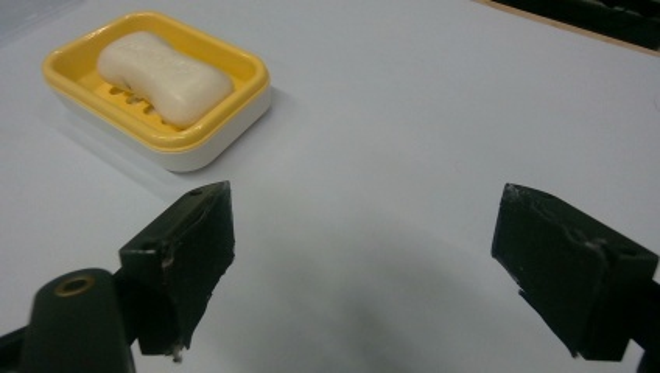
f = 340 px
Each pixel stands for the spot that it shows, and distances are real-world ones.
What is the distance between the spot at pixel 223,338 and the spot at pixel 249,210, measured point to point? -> 71 millimeters
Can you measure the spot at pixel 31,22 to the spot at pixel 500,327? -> 431 millimeters
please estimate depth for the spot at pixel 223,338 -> 160 millimeters
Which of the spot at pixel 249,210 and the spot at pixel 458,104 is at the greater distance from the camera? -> the spot at pixel 458,104
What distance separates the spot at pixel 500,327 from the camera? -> 171 millimeters
